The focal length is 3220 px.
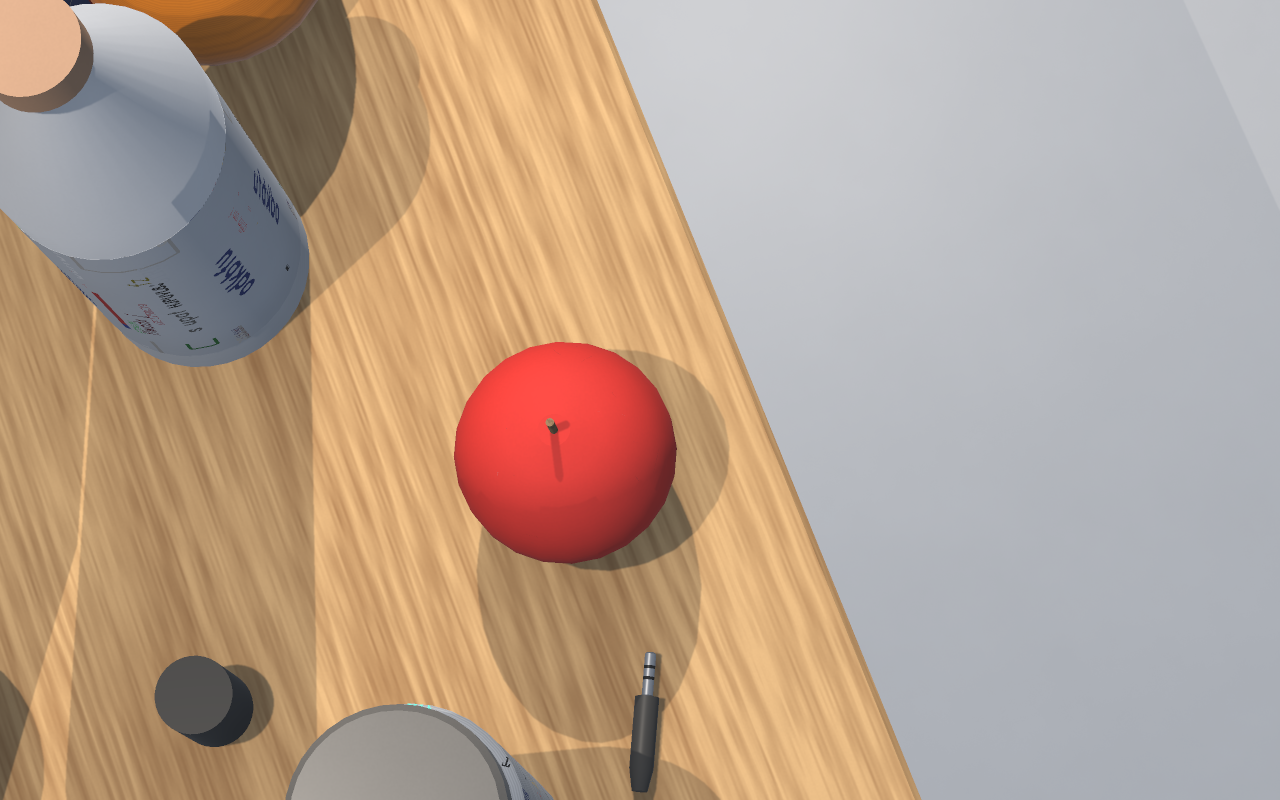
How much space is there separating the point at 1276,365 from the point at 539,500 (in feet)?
3.255

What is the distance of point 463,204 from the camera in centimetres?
104.5

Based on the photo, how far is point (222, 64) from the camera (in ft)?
3.406

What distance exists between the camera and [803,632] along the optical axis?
3.291 feet

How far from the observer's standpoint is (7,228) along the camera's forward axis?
1.057 meters

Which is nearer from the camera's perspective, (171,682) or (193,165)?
(193,165)

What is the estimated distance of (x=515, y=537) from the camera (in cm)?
97.3

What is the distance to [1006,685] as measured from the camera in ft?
6.034

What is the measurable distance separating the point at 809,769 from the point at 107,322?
0.270 meters

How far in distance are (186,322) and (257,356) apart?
0.178 feet

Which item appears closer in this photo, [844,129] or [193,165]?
[193,165]

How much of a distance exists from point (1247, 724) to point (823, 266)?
362 millimetres

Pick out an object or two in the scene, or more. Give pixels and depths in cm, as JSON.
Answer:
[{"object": "bottle", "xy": [143, 183], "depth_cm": 88.8}]

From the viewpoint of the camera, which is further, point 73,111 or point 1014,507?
point 1014,507

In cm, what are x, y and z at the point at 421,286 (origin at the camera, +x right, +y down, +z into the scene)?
(-7.1, -3.7, 104.0)

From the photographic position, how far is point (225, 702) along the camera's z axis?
0.982 metres

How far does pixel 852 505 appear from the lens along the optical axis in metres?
1.871

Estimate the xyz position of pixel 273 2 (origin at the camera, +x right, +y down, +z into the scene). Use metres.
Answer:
(-0.115, -0.125, 1.011)
